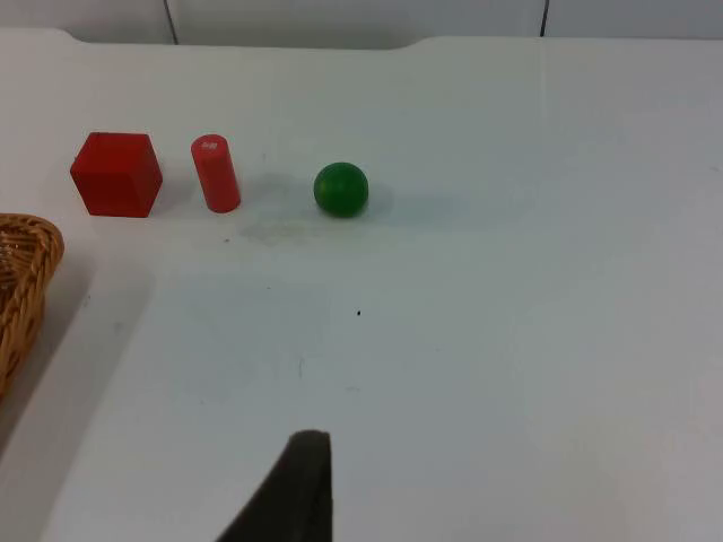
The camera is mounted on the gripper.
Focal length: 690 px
est. length of the red cylinder at (209, 149) = 6.4cm.
width (the red cube at (114, 172)) = 7.3cm.
the red cylinder at (209, 149) width estimate = 2.8cm.
breadth of the green ball at (340, 185) = 4.2cm.
